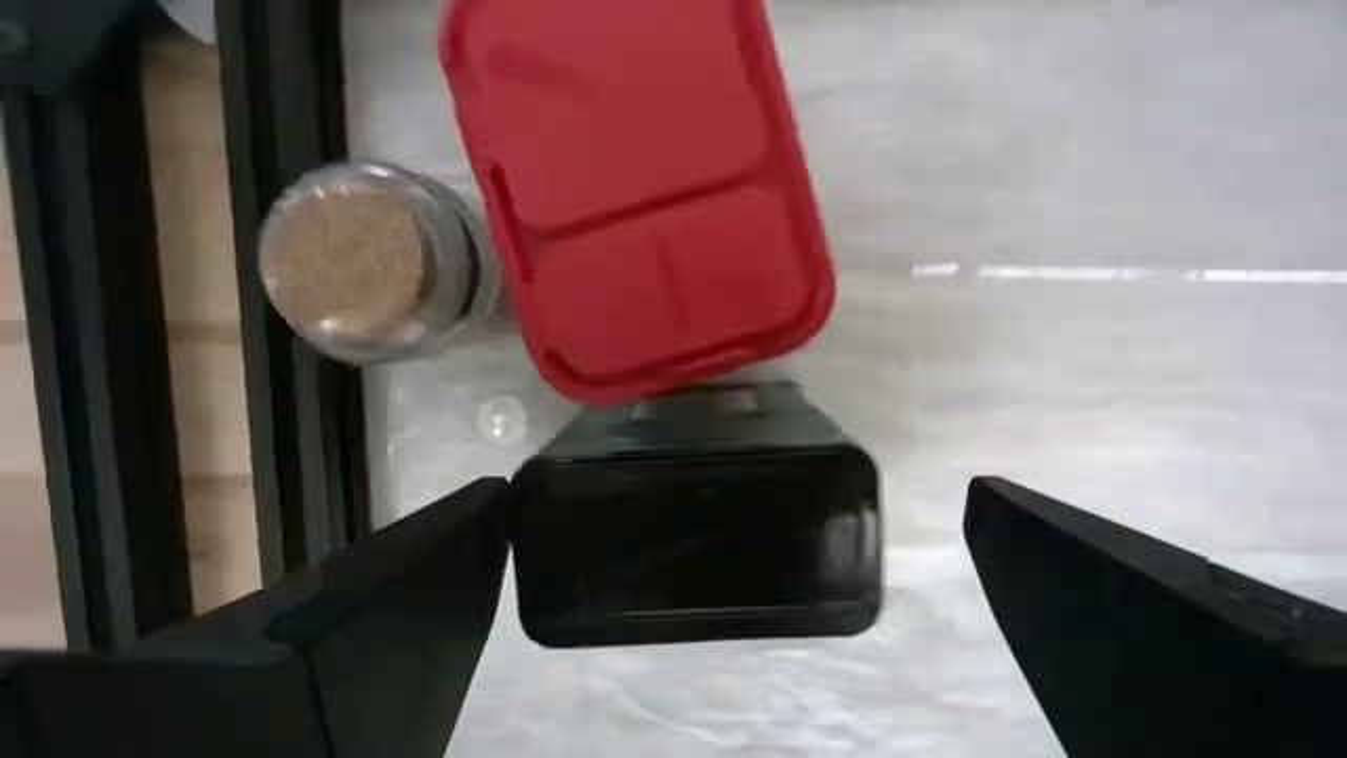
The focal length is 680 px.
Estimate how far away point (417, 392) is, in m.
0.190
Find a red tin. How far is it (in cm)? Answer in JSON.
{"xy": [634, 192], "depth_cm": 10.0}
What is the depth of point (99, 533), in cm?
18.4
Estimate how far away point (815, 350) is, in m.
0.183
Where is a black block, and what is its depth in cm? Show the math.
Pixel: (695, 535)
Edge pixels: (507, 519), (880, 502)
Apparent size = sqrt((880 - 507)**2 + (519 - 502)**2) = 373 px
True size ~ 5.6 cm
Depth = focal length * true size / apparent size = 680 * 5.6 / 373 = 10.2 cm
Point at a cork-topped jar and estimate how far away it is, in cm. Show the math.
Pixel: (360, 260)
Edge pixels: (343, 162), (408, 359)
Apparent size = sqrt((408 - 343)**2 + (359 - 162)**2) = 207 px
True size ~ 4.0 cm
Depth = focal length * true size / apparent size = 680 * 4.0 / 207 = 13.1 cm
